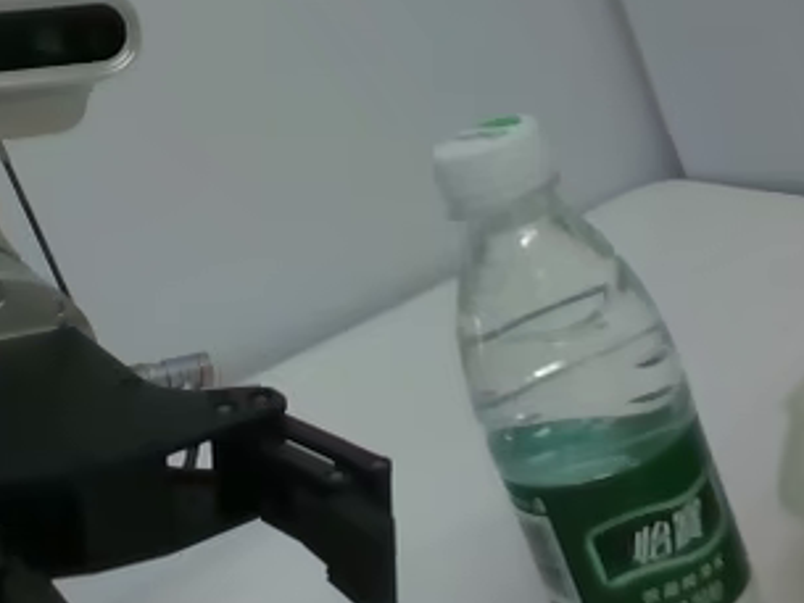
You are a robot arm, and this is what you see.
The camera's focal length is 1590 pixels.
Measured from the camera, the bottle is 434 millimetres away.
Measured from the camera, the white cap is 426 millimetres away.
For the white cap, the width is 22 millimetres.
